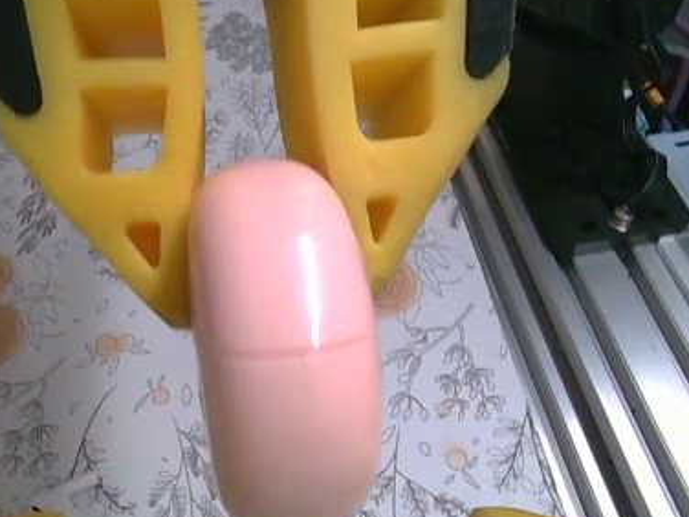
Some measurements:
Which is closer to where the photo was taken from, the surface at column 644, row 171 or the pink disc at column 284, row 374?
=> the pink disc at column 284, row 374
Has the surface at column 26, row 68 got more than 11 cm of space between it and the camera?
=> no
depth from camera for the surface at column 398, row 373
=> 33 cm
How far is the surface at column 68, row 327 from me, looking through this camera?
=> 35 cm
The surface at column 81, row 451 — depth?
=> 31 cm
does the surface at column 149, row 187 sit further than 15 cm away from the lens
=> no
